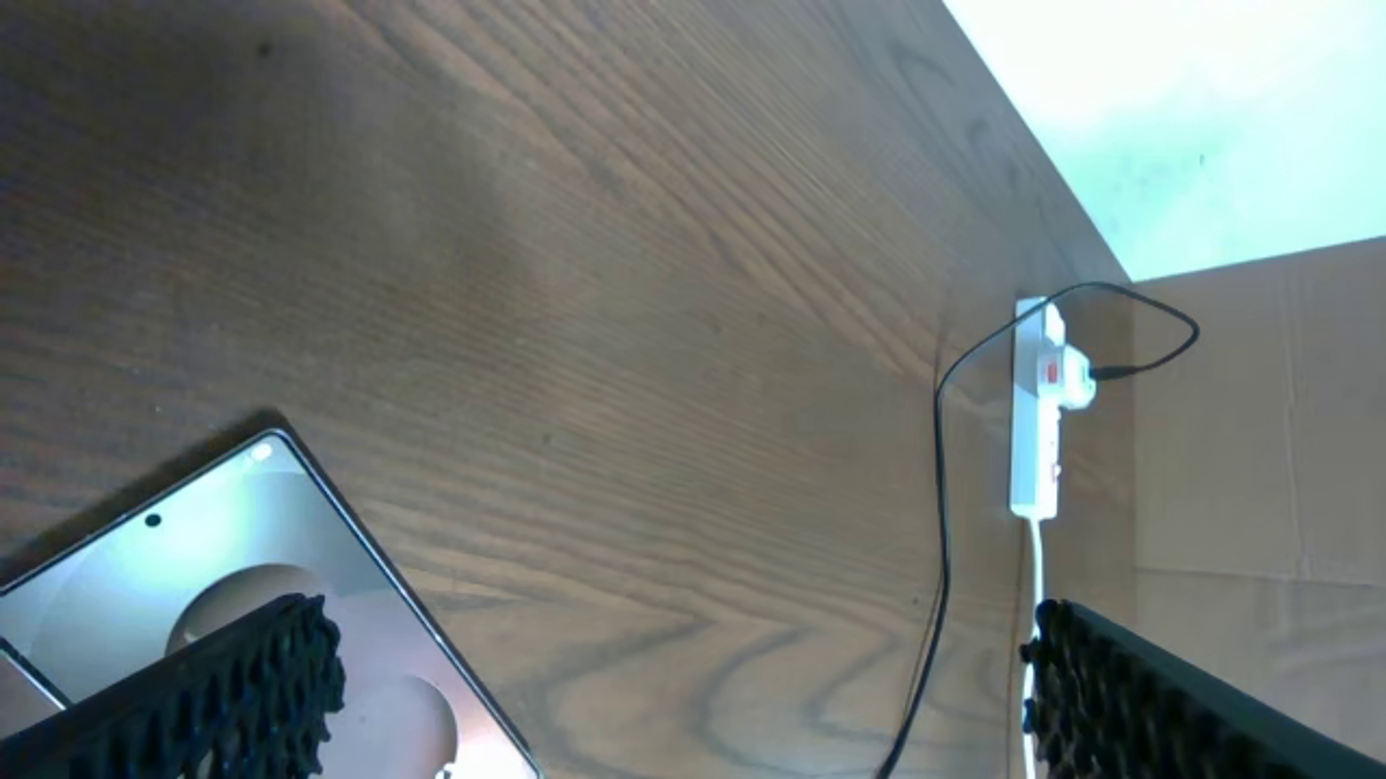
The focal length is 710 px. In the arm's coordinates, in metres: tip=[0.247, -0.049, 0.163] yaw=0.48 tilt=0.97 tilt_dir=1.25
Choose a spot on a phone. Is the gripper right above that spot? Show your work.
Phone: at (195, 539)
Spot straight below the gripper: (291, 561)
Error right in the picture ≈ -0.024 m
Error up in the picture ≈ 0.007 m
Picture right, in the arm's axes = (cos(yaw), sin(yaw)) = (cos(0.48), sin(0.48)) = (0.887, 0.462)
Picture up, in the arm's axes = (-sin(yaw), cos(yaw)) = (-0.462, 0.887)
Move = error right × picture right + error up × picture up = -0.024 × (0.887, 0.462) + 0.007 × (-0.462, 0.887) = (-0.025, -0.005) m
Target = tip + move = (0.247, -0.049) + (-0.025, -0.005) = (0.222, -0.054) m
Distance to move = √((-0.025)² + (-0.005)²) = 0.025 m
Lined up (within 0.02 m)? 0.025 ≥ 0.02, so no
